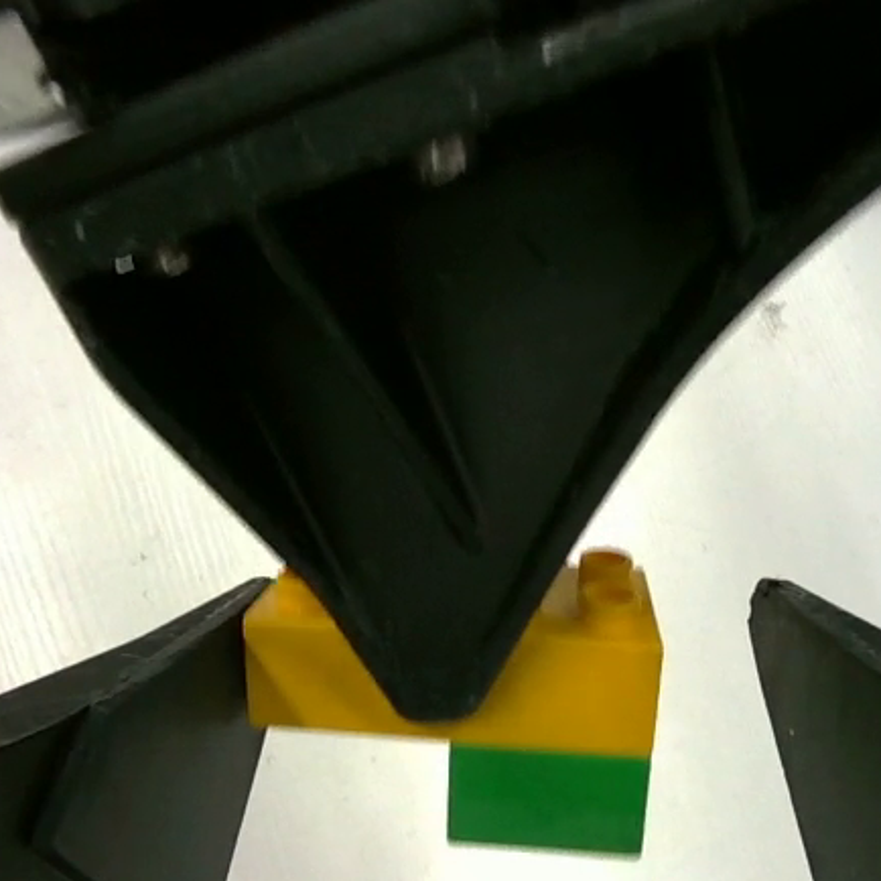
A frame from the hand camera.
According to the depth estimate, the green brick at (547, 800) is 114 millimetres from the camera.
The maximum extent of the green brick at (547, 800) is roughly 28 millimetres.
